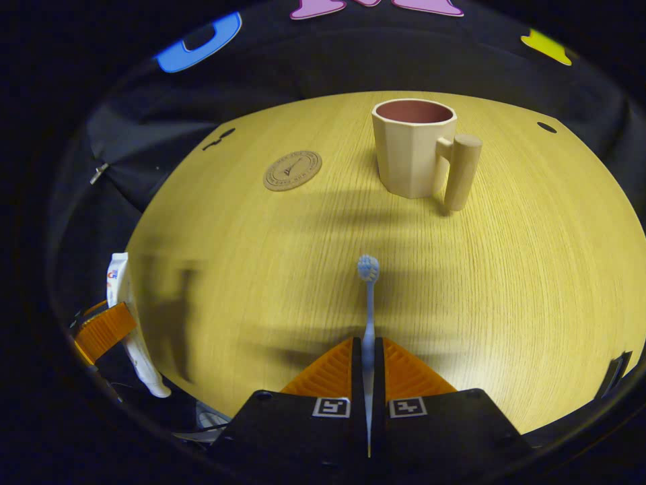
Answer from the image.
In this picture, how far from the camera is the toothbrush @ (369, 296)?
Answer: ~15.7 cm.
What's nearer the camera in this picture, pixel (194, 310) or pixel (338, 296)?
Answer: Pixel (338, 296).
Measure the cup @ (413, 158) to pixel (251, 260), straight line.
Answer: ~20.1 cm.
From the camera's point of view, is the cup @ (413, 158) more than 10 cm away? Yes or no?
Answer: Yes.
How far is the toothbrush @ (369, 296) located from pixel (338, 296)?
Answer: ~3.4 cm.
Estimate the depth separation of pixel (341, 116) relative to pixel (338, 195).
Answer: ~11.3 cm.
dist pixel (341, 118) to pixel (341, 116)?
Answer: ~1.6 cm.
